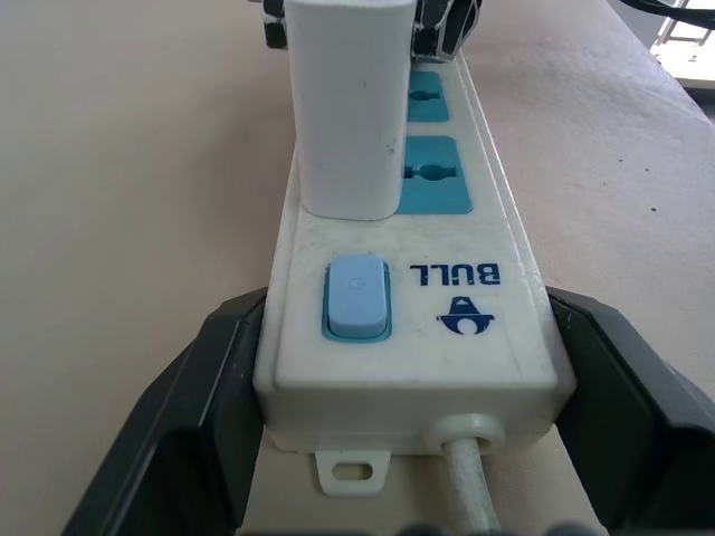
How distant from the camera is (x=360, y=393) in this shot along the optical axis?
76 mm

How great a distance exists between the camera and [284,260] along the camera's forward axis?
0.096 metres

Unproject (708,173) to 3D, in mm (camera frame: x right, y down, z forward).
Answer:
(143, -39, 176)

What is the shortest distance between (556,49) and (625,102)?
57 mm

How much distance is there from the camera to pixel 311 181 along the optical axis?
0.099 m

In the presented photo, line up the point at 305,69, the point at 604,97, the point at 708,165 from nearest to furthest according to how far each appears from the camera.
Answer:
the point at 305,69 < the point at 708,165 < the point at 604,97

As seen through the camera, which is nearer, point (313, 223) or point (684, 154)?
point (313, 223)

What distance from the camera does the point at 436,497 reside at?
0.311ft

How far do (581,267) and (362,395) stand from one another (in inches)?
3.90

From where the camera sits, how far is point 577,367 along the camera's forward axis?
3.09 inches

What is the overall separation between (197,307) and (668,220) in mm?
165

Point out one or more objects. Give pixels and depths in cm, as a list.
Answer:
- power strip (492,280): 9.1 cm
- white charger (345,106): 8.5 cm

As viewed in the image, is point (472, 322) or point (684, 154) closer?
point (472, 322)

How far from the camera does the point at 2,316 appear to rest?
11.9cm

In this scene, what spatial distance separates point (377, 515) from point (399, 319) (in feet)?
0.144

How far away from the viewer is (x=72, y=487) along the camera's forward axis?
0.093 meters

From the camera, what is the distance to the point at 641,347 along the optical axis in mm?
70

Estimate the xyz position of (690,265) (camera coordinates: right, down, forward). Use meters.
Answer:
(0.111, -0.001, 0.144)
